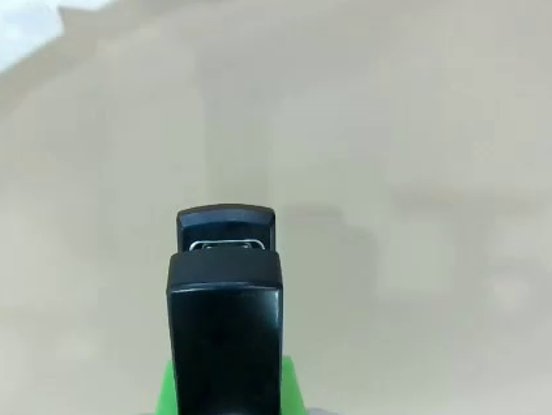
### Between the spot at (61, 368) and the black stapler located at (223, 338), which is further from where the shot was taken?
spot at (61, 368)

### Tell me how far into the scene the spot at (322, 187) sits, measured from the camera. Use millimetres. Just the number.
250

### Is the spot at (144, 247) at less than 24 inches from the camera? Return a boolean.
true

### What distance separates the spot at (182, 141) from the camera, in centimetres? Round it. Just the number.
26

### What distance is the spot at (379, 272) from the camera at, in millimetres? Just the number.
252

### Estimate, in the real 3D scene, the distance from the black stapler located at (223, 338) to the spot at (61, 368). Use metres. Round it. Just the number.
0.26

